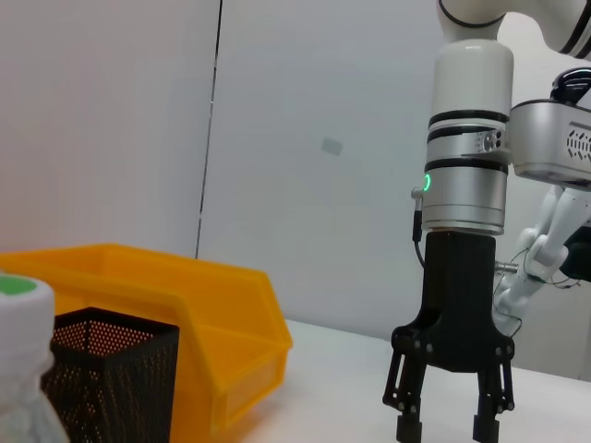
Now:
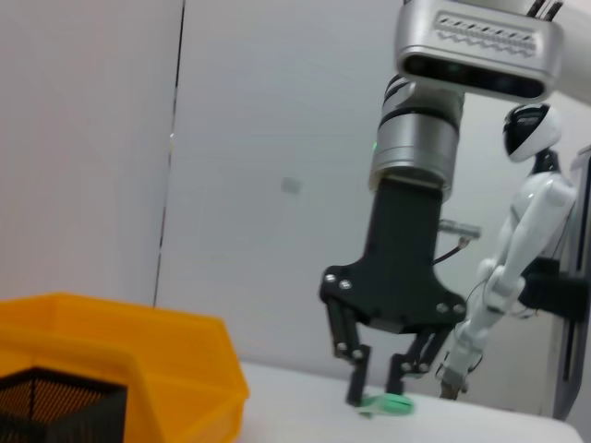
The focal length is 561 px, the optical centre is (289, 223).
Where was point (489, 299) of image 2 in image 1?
[530, 268]
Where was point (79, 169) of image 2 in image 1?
[125, 123]
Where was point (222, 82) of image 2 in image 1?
[265, 37]
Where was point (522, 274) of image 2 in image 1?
[565, 243]
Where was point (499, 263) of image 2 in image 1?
[541, 232]
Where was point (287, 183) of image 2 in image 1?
[329, 141]
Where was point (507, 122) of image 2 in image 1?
[556, 85]
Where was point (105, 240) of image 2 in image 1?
[150, 195]
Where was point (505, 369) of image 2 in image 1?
[542, 340]
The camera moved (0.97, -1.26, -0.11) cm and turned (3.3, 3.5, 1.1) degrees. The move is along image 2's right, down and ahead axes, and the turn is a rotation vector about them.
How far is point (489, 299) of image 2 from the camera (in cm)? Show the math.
Match in image 1: (530, 268)
Lens distortion: small
Without the rotation = (530, 268) rotated by (-3.3, -3.5, -1.1) degrees = (493, 295)
Parallax in x = 493 - 489 = 4 px, too small to triangulate
Depth by eye: about 171.7 cm
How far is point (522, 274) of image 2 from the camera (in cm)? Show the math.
Match in image 1: (565, 243)
Lens distortion: small
Without the rotation = (565, 243) rotated by (-3.3, -3.5, -1.1) degrees = (525, 270)
Parallax in y = 270 - 274 = -4 px, too small to triangulate
Depth by eye: about 178.1 cm
